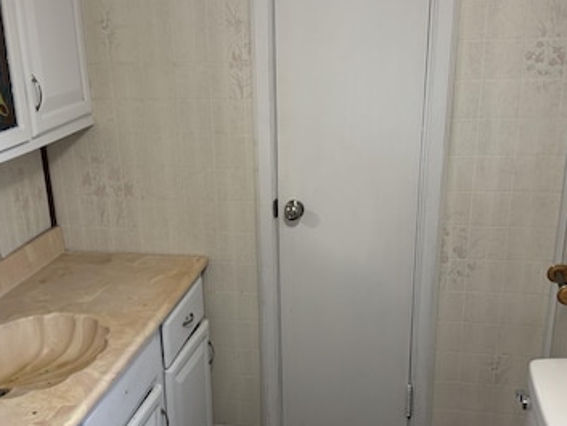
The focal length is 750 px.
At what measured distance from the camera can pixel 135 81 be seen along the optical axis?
236 centimetres

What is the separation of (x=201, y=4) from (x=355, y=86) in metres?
0.52

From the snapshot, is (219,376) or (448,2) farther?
(219,376)

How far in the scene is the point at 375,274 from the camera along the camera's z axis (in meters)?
2.42

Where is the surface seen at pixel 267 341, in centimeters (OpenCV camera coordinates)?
(-5, 44, 253)

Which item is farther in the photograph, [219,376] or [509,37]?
[219,376]

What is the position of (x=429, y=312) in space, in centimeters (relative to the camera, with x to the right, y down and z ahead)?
(47, 32, 243)

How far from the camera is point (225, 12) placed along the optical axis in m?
2.27

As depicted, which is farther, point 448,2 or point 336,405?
point 336,405

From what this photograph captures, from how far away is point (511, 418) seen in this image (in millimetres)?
2509

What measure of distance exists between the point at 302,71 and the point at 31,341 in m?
1.11

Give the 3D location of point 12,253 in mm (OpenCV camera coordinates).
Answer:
(-831, 122, 2239)

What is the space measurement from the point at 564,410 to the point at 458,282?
2.88ft

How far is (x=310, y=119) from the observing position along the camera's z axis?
231cm

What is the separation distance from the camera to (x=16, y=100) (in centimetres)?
189

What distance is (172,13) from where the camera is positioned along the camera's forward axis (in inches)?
90.4

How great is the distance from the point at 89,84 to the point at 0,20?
1.83 feet

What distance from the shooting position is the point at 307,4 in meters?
2.23

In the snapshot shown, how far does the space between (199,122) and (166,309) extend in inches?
24.9

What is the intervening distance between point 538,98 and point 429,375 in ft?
3.10

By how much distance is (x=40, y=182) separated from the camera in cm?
244
